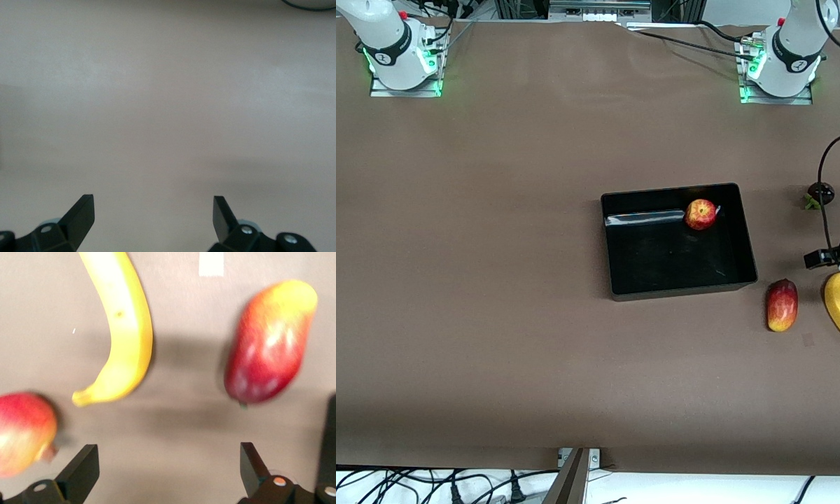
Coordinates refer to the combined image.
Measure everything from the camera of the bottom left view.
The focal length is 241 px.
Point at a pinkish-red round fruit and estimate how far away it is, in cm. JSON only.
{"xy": [17, 433], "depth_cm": 22.1}
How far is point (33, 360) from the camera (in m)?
0.26
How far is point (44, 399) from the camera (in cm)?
27.4
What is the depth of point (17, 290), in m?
0.25
